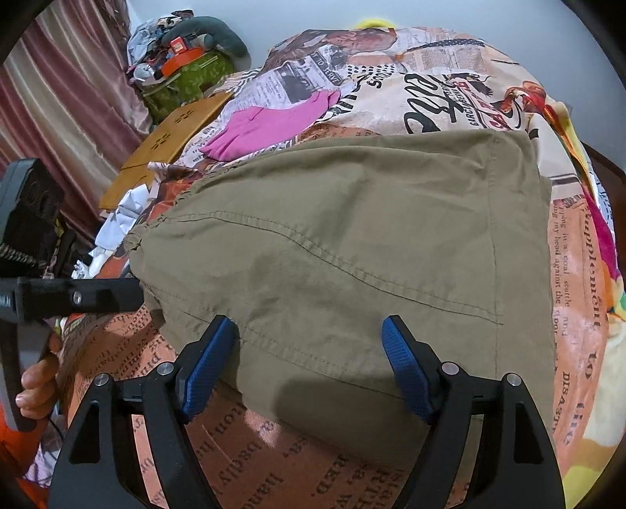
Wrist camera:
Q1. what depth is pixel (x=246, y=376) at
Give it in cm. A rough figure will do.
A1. ~10 cm

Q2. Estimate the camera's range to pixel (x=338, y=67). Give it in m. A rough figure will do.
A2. ~0.45 m

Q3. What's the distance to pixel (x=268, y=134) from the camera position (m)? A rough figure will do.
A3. ~0.37 m

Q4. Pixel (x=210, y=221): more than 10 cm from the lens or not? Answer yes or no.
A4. yes

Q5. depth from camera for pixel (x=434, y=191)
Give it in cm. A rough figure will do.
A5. ~18 cm

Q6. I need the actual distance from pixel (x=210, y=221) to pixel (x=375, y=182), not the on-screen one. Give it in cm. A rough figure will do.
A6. ~13 cm

